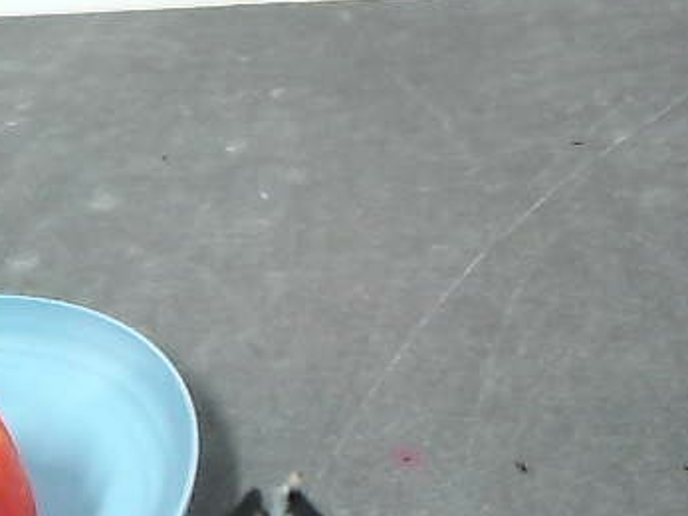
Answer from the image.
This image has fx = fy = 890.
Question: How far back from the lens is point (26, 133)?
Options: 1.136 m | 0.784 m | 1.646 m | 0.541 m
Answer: 0.541 m

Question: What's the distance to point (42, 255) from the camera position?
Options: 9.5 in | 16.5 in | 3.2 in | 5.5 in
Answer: 16.5 in

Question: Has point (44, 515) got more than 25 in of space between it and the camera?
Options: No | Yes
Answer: No

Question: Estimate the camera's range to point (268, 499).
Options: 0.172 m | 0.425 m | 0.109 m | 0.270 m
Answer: 0.270 m

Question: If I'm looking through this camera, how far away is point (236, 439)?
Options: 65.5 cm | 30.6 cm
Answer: 30.6 cm

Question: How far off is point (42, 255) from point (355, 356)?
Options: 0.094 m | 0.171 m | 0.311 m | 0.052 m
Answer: 0.171 m

